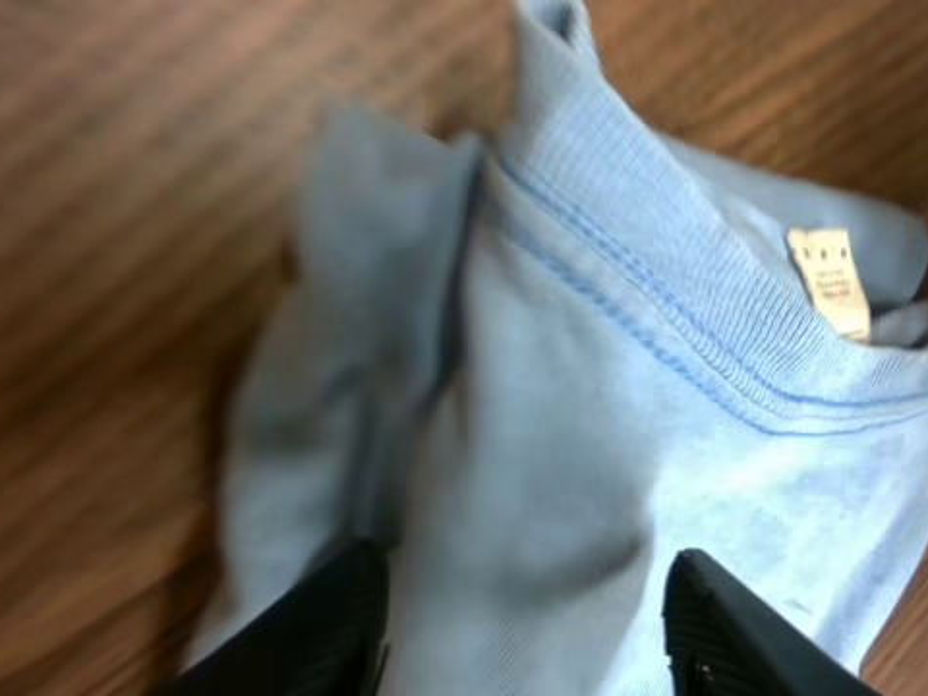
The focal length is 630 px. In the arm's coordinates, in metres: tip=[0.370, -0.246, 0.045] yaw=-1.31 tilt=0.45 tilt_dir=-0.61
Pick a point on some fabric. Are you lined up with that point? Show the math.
Fabric: at (557, 397)
Going straight down, the gripper lands at: (450, 464)
Error right in the picture ≈ 0.025 m
Error up in the picture ≈ 0.014 m
Picture right, in the arm's axes = (cos(yaw), sin(yaw)) = (cos(-1.31), sin(-1.31)) = (0.258, -0.966)
Picture up, in the arm's axes = (-sin(yaw), cos(yaw)) = (0.966, 0.258)
Move = error right × picture right + error up × picture up = 0.025 × (0.258, -0.966) + 0.014 × (0.966, 0.258) = (0.020, -0.021) m
Target = tip + move = (0.370, -0.246) + (0.020, -0.021) = (0.390, -0.267) m
Length of the move = √(0.020² + (-0.021)²) = 0.029 m
Lined up (within 0.02 m)? 0.029 ≥ 0.02, so no
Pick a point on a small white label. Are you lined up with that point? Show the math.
Small white label: at (820, 244)
Going straight down, the gripper lands at: (450, 464)
Error right in the picture ≈ 0.101 m
Error up in the picture ≈ 0.049 m
Picture right, in the arm's axes = (cos(yaw), sin(yaw)) = (cos(-1.31), sin(-1.31)) = (0.258, -0.966)
Picture up, in the arm's axes = (-sin(yaw), cos(yaw)) = (0.966, 0.258)
Move = error right × picture right + error up × picture up = 0.101 × (0.258, -0.966) + 0.049 × (0.966, 0.258) = (0.073, -0.085) m
Target = tip + move = (0.370, -0.246) + (0.073, -0.085) = (0.443, -0.331) m
Length of the move = √(0.073² + (-0.085)²) = 0.112 m
Lined up (within 0.02 m)? 0.112 ≥ 0.02, so no
